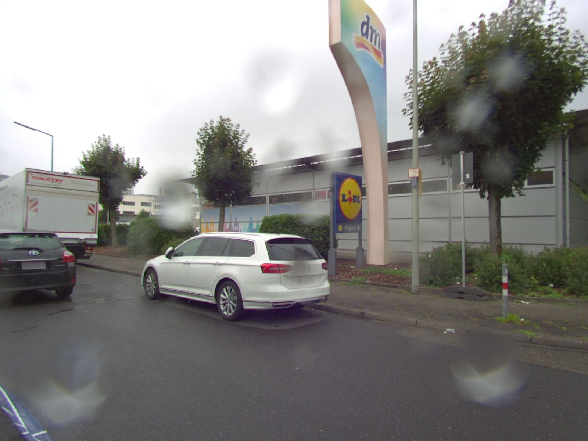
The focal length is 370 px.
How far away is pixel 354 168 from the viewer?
61.1 ft

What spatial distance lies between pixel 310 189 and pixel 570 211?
11874 millimetres

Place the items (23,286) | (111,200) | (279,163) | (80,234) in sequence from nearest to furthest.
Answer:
(23,286) < (80,234) < (279,163) < (111,200)

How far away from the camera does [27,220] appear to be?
13718 millimetres

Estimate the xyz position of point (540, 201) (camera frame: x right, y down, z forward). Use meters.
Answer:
(8.97, -0.69, 13.18)

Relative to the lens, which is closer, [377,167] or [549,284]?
[549,284]

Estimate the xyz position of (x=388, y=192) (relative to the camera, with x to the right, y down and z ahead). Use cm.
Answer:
(329, -95, 1269)

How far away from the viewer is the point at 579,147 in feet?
50.7

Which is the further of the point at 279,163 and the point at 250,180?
the point at 279,163

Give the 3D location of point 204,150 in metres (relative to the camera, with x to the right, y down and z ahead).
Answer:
(-4.25, -3.22, 17.43)

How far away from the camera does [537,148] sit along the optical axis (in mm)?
8719

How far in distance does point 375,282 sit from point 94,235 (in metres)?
12.1

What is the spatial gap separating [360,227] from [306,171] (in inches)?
385

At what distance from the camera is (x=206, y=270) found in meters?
6.57

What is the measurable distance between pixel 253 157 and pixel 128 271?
7.30m

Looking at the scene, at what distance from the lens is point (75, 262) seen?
7789 millimetres

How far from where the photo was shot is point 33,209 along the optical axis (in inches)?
547

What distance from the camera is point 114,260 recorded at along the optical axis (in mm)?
19042

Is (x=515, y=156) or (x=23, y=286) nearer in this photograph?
(x=23, y=286)

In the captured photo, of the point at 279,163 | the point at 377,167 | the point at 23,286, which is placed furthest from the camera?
the point at 279,163

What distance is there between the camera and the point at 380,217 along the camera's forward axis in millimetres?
12479

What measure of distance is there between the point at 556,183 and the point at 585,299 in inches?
302

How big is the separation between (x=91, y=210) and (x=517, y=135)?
1539cm
